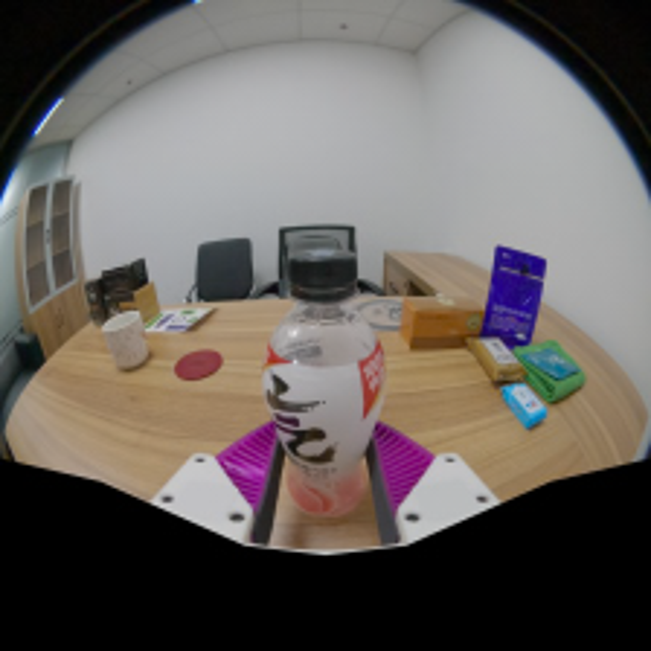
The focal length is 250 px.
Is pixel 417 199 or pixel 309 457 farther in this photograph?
pixel 417 199

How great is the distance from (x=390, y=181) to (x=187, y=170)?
148.0 cm

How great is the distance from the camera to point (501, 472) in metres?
0.188

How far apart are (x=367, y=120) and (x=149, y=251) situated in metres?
1.926

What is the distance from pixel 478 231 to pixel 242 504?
1453 mm

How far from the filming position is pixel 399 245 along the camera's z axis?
171.3cm

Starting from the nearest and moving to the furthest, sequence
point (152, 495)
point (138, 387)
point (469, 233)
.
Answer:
1. point (152, 495)
2. point (138, 387)
3. point (469, 233)

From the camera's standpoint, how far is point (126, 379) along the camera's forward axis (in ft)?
1.120

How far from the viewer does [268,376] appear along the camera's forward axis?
0.109 metres

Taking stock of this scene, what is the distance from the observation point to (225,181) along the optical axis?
57.88 inches

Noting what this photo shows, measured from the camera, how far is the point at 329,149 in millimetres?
1419

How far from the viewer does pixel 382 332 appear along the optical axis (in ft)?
1.620

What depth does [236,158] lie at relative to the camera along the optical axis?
1.403 m

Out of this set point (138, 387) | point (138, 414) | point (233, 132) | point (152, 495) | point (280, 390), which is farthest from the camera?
point (233, 132)

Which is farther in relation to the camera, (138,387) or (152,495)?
(138,387)

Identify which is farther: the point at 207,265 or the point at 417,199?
the point at 417,199

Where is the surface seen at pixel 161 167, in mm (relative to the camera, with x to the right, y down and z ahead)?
(-1275, -1219, 1344)

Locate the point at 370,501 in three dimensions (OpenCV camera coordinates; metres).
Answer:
(0.041, 0.163, 0.190)

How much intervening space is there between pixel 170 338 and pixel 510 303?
714mm

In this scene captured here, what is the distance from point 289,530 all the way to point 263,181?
180.3cm

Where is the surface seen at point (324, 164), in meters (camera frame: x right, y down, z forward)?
(-0.013, -1.077, 1.464)

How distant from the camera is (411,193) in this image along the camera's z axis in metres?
1.551

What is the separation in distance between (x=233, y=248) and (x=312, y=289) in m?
1.514
